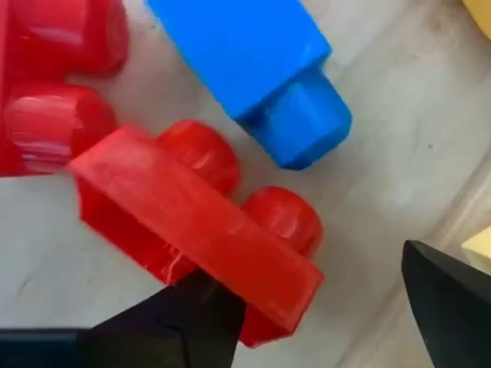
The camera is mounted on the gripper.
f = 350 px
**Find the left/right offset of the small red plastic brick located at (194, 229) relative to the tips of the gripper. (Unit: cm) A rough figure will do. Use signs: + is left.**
3

